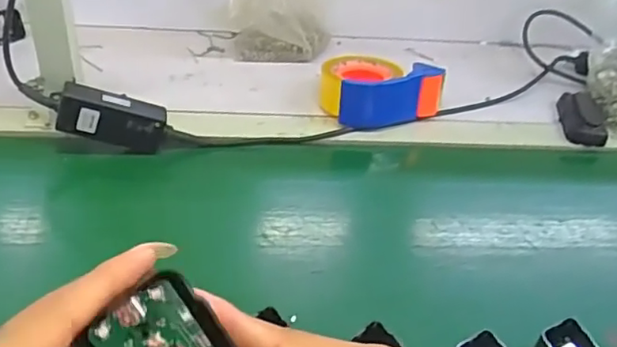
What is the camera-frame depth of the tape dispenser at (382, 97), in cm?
78.5
